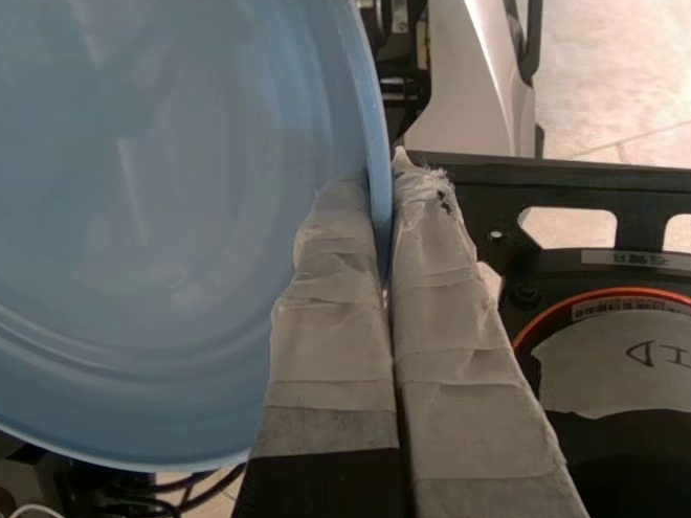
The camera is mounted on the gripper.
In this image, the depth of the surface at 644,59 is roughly 1.029 m.
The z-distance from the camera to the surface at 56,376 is 0.205 m.
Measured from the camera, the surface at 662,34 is 1.003 m away.
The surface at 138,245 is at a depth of 0.192 m.
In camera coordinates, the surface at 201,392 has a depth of 0.189 m.
